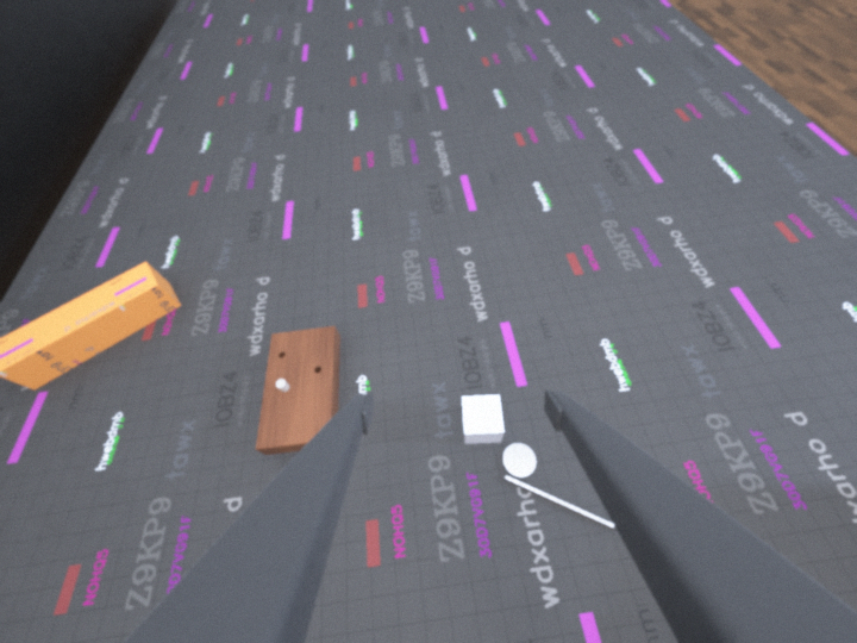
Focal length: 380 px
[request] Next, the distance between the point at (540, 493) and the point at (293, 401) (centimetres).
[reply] 15.6
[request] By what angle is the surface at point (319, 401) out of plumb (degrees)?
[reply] 90
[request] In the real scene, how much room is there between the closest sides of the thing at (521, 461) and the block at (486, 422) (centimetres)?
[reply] 0.5
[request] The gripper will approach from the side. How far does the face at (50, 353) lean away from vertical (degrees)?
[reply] 0
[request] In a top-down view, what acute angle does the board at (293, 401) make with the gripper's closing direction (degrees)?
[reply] 85
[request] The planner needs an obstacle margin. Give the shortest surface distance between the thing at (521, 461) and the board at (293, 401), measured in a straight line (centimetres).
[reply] 10.1
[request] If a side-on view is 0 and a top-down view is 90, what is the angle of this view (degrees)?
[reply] 58
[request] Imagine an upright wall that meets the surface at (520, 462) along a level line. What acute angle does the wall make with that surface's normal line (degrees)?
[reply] 0
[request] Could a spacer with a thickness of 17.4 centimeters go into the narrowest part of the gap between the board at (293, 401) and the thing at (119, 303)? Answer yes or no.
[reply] no
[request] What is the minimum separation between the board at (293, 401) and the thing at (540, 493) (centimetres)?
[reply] 10.2
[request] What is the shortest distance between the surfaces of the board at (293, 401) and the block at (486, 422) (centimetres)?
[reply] 7.9
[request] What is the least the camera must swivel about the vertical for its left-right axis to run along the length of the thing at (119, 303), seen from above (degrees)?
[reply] 39
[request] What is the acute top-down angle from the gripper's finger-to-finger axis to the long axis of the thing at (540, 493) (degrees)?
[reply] 25
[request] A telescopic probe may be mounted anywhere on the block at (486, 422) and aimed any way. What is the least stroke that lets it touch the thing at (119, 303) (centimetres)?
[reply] 23.8
